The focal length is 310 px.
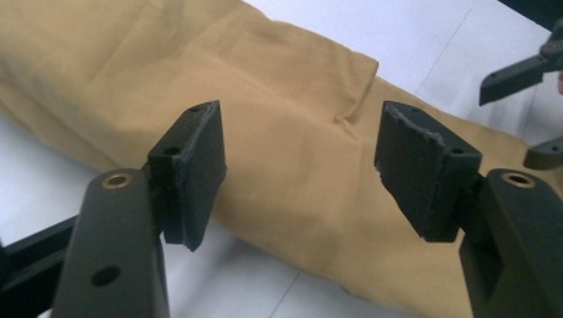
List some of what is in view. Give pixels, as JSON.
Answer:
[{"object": "tan cloth", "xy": [277, 147]}]

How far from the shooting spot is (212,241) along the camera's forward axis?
15.4 cm

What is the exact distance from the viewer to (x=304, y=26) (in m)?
0.25

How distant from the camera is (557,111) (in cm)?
29.1

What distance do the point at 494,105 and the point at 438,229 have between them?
0.24m

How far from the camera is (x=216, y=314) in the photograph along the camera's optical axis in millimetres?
139

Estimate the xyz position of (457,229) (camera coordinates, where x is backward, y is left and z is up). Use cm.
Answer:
(-8.7, -4.9, -2.0)

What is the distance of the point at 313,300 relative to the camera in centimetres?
15.3

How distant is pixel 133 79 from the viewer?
146 millimetres

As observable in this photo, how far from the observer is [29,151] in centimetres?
15.1

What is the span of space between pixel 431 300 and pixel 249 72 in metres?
0.16

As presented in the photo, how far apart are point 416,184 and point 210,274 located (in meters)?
0.10

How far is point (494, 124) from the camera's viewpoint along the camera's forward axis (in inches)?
10.15

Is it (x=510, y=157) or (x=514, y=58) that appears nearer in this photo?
(x=510, y=157)

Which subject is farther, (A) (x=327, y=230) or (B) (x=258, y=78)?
(B) (x=258, y=78)

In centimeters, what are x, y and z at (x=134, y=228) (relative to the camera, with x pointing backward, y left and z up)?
(-6.2, 2.9, -1.4)

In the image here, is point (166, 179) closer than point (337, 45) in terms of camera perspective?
Yes
